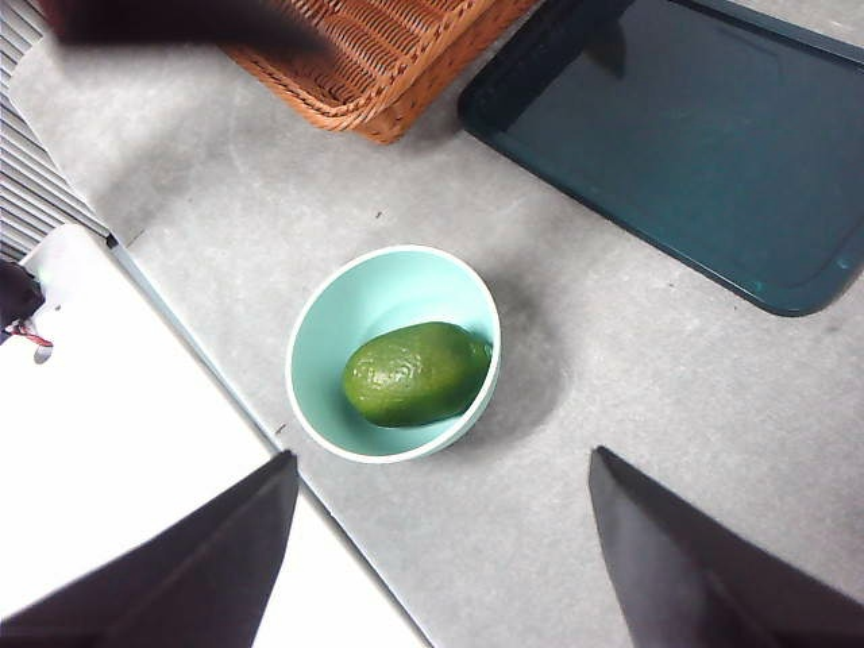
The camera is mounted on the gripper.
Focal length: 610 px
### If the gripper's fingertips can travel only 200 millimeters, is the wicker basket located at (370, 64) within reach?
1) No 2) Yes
1) No

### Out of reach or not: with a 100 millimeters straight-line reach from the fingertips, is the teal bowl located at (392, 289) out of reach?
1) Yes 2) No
1) Yes

